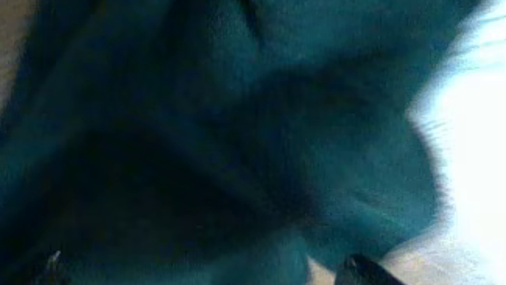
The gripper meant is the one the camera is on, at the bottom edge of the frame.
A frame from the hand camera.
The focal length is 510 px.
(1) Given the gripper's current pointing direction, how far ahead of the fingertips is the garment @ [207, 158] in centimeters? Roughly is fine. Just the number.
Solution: 6
